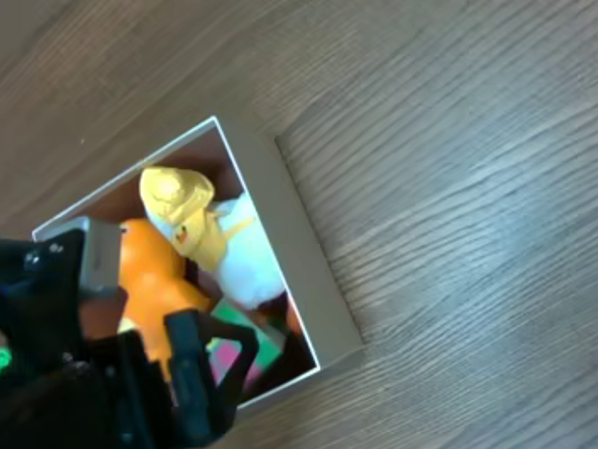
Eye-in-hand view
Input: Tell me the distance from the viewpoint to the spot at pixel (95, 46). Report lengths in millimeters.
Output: About 570 millimeters from the camera.
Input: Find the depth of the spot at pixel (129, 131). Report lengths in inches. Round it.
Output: Maybe 22 inches.
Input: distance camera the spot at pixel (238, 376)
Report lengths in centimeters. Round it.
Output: Roughly 33 centimeters.
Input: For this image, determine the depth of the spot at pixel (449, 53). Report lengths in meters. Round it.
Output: Somewhere near 0.42 meters.
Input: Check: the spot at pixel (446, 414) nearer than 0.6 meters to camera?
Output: Yes.
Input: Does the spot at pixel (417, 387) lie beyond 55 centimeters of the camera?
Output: No.
